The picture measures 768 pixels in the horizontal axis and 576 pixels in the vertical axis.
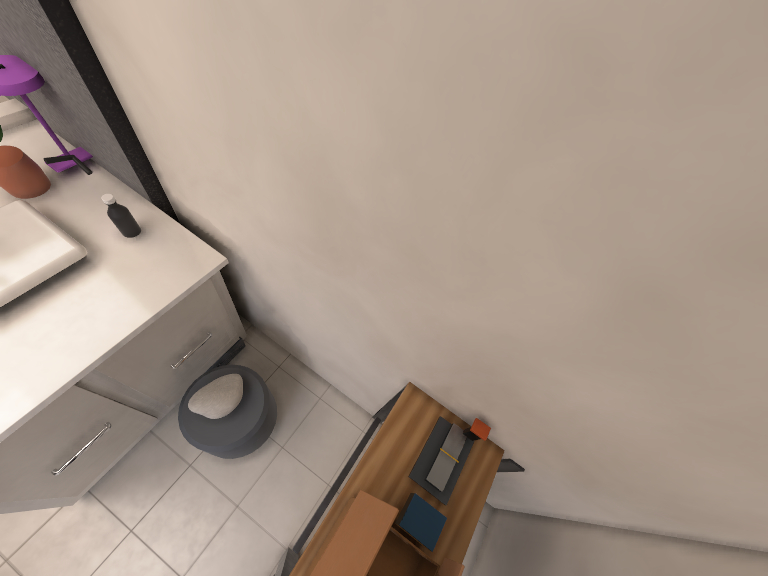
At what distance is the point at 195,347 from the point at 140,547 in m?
0.891

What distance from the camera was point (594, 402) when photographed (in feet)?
2.240

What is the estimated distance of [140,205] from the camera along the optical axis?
1.223 metres

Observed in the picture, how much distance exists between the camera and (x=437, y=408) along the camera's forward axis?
1148 mm

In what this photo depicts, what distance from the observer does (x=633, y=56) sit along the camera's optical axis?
1.010 ft

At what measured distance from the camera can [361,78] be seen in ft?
1.566

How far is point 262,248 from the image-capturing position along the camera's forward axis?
1.100 metres

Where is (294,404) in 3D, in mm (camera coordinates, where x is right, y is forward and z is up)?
(-494, 1782, -643)

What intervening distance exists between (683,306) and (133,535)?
6.735 ft

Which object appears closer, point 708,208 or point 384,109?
point 708,208

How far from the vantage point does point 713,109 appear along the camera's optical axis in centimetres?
30.2

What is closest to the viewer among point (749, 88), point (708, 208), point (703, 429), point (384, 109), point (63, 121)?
point (749, 88)

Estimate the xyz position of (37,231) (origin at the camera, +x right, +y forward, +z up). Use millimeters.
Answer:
(-1101, 1026, 179)

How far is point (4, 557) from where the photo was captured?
128.7cm

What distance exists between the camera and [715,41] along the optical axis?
0.275 m

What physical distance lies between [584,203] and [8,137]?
1971 millimetres

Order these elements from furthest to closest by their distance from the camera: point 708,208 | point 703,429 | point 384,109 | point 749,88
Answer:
point 703,429 → point 384,109 → point 708,208 → point 749,88

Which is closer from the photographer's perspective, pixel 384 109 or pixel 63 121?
pixel 384 109

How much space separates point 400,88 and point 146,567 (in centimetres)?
198.8

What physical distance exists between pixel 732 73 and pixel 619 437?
2.334ft

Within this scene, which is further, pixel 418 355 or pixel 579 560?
pixel 579 560

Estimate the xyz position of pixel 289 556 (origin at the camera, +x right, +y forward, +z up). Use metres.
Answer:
(-0.391, 1.336, -1.110)

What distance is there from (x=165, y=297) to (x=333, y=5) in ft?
3.289
